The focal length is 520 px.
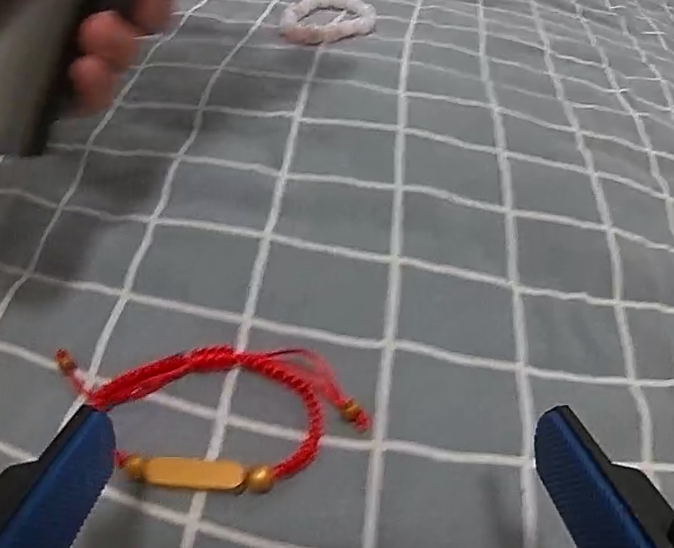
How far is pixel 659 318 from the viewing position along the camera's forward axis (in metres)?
0.191

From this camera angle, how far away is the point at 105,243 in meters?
0.197

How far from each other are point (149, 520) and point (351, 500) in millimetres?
59

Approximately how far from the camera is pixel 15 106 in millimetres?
120

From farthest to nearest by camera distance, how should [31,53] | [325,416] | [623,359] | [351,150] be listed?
[351,150] > [623,359] > [325,416] > [31,53]

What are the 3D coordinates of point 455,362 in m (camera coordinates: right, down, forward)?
(0.041, 0.030, 0.174)

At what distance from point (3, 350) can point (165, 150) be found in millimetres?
116

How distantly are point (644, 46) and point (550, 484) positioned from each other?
0.439m

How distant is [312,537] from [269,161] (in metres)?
0.155

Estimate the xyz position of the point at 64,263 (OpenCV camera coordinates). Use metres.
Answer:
(-0.110, -0.004, 0.190)

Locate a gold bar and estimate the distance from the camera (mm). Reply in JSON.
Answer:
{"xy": [193, 475], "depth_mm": 139}

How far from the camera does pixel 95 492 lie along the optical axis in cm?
9.8

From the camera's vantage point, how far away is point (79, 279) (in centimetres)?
18.6

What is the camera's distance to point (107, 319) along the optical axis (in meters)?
0.176

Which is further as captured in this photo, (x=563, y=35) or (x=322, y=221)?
(x=563, y=35)

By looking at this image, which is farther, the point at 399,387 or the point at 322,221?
the point at 322,221

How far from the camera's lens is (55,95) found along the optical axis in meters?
0.138

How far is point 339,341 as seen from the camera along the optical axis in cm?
17.6
